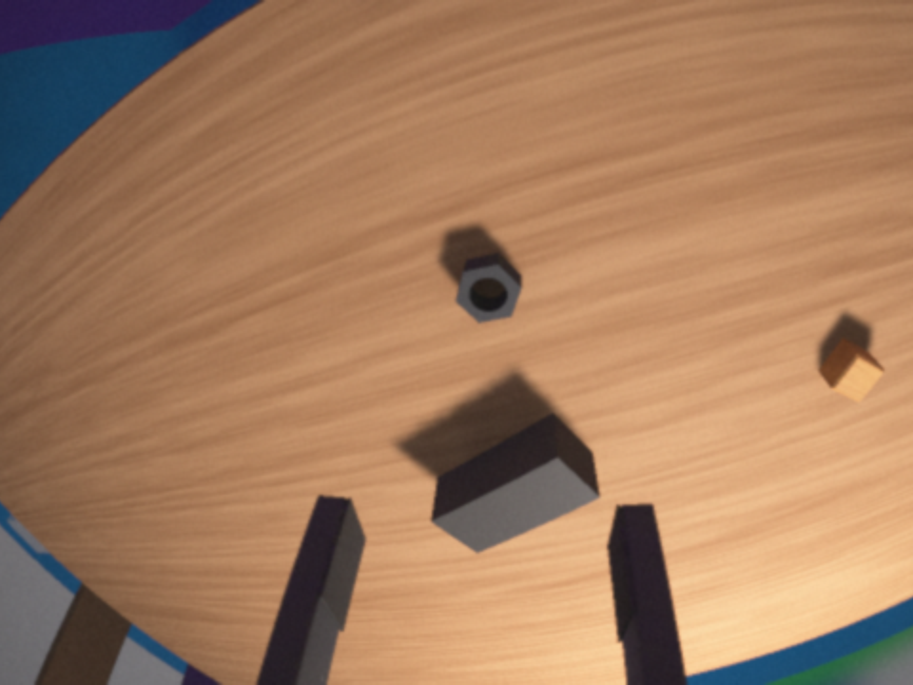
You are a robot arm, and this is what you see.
Query: Give the lateral move that would center the gripper on the block at <851, 370>.
A. 7 in right
B. 7 in left
Result: A.
Query: Current distance from fingertips to the nut?
A. 9 in
B. 5 in
C. 16 in
D. 28 in
Result: B.
Query: Would the gripper still be short of the block at <516, 486> after advancing 1.9 in in the direction it points?
A. No
B. Yes
Result: B.
Query: Determine how far the end effector tips are from the spot at pixel <33, 193>.
A. 38 in
B. 18 in
C. 26 in
D. 12 in
Result: D.
Query: My fingers vs the spot at pixel <80, 470>: how far apart, left to right?
A. 15 in left
B. 15 in right
Result: A.
Query: How far does the hand have to reach forward to get level with the block at <851, 370>?
A. 4 in
B. 2 in
C. 10 in
D. 1 in
Result: A.
Query: How far ahead of your fingertips is the spot at pixel <80, 470>, counting only the way the gripper faces?
A. 8 in
B. 5 in
Result: B.
